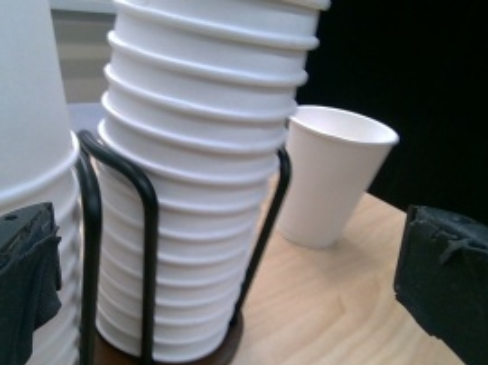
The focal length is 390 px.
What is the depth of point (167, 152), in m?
0.156
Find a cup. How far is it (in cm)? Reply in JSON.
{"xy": [340, 143], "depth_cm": 29.6}
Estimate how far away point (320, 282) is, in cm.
31.9
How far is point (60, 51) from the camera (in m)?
1.510
